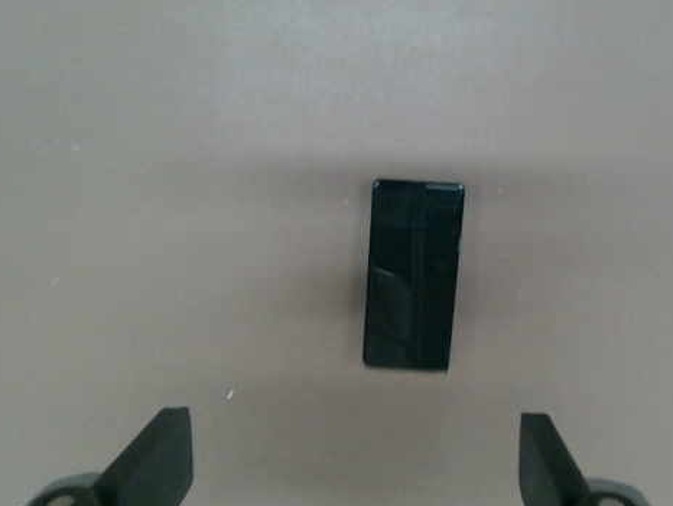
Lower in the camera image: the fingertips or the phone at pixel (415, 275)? the fingertips
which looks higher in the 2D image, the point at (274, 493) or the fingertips the fingertips
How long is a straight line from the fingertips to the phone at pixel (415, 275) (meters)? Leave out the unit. 0.288
